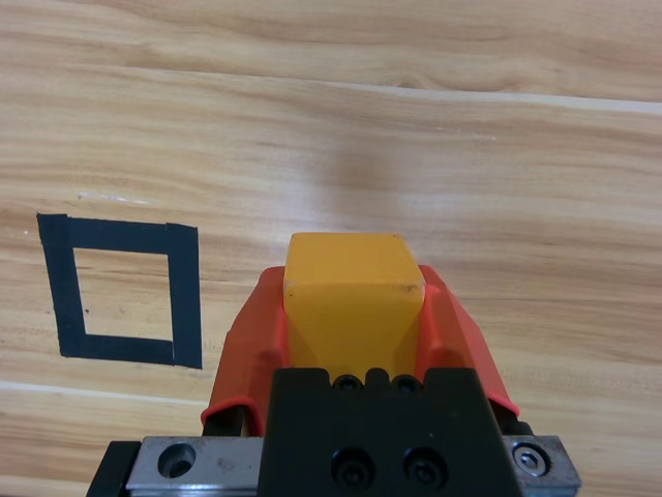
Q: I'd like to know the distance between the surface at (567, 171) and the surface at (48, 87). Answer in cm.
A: About 29.5 cm
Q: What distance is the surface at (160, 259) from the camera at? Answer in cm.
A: About 25.6 cm
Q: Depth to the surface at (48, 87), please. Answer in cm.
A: About 22.5 cm
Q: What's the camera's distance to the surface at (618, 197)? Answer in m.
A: About 0.227 m
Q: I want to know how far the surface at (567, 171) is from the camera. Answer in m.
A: About 0.224 m
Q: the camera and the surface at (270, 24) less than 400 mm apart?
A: Yes
